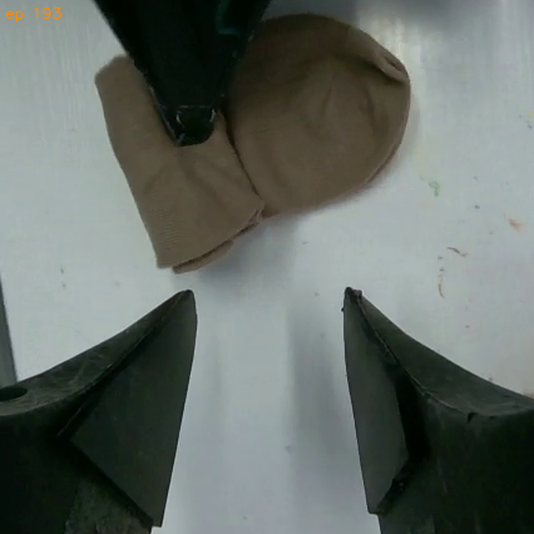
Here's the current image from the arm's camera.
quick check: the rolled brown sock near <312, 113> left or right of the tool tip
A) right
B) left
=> A)
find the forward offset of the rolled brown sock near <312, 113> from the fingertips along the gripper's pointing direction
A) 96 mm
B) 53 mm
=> A)
